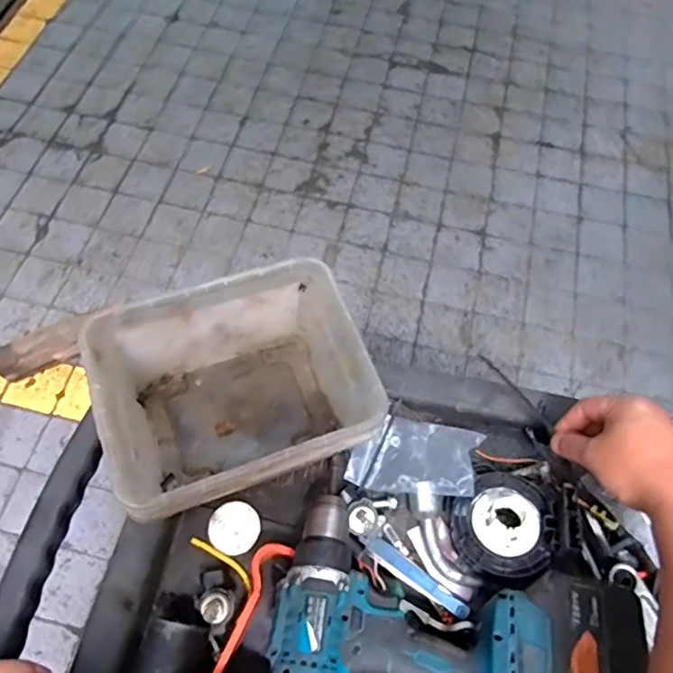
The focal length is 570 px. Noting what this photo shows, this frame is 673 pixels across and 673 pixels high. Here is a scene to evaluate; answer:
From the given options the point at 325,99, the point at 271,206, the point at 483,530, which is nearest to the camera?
the point at 483,530

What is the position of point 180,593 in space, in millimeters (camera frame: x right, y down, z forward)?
(-135, 223, 494)

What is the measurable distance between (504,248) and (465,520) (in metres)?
1.546

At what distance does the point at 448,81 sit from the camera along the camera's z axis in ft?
7.532

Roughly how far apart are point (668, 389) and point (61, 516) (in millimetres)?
1726

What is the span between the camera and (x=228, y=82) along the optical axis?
7.242 ft

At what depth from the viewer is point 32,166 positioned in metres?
2.007

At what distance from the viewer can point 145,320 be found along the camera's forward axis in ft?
1.497

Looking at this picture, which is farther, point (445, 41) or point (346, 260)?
point (445, 41)

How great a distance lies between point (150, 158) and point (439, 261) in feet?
3.544

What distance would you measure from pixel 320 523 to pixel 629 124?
230.9 cm

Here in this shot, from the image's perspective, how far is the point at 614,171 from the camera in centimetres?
209.4

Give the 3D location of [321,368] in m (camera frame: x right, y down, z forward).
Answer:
(-0.014, 0.030, 0.538)

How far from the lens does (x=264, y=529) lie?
1.706 ft

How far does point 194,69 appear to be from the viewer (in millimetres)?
2313

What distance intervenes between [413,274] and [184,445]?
139.9 centimetres

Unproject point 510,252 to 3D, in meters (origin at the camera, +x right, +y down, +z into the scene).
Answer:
(0.580, -0.282, 1.899)

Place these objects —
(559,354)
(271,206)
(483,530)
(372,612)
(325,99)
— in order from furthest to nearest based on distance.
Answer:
1. (325,99)
2. (271,206)
3. (559,354)
4. (483,530)
5. (372,612)

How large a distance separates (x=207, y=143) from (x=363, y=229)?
25.35 inches

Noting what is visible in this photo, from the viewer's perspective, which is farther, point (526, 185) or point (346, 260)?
point (526, 185)

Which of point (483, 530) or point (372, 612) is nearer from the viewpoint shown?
point (372, 612)

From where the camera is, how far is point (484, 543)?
480 mm

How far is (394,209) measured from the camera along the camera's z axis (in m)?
1.957
